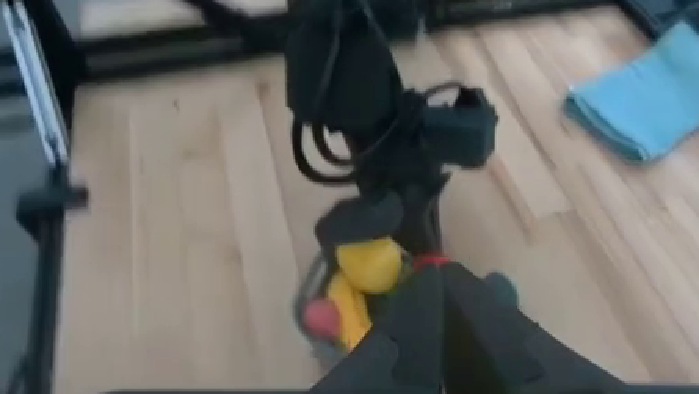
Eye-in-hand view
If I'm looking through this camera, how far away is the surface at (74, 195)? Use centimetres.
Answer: roughly 50.7 cm
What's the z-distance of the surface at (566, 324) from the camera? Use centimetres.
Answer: roughly 41.7 cm
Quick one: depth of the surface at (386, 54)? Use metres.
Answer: roughly 0.279 m
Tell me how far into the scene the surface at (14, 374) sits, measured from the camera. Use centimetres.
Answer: roughly 40.5 cm
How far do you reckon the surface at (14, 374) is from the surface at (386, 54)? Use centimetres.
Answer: roughly 36.7 cm
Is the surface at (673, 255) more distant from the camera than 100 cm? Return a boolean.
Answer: false
